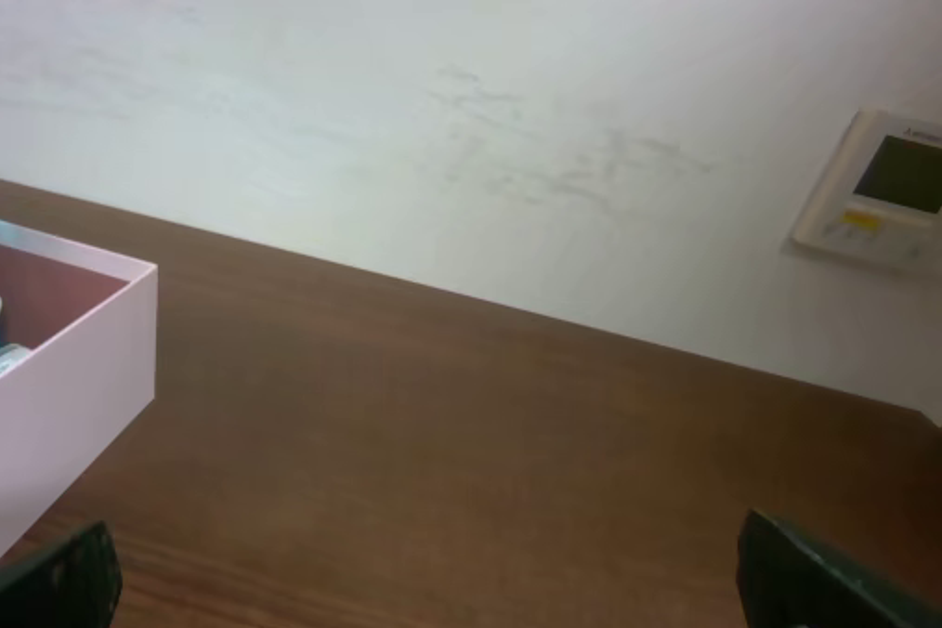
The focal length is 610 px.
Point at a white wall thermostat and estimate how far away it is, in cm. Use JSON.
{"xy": [905, 207], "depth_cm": 53.8}
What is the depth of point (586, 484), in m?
0.400
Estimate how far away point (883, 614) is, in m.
0.061
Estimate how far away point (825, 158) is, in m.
0.534
